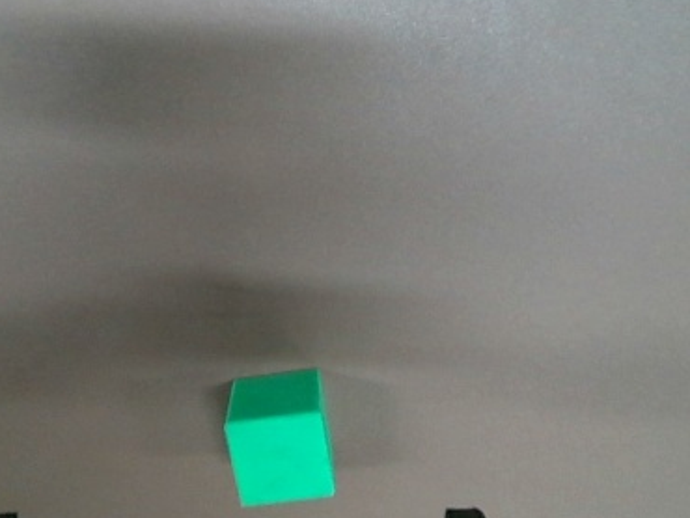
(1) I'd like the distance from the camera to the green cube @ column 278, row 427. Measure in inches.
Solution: 10.2 inches
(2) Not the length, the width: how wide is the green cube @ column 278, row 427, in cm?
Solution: 3.7 centimeters
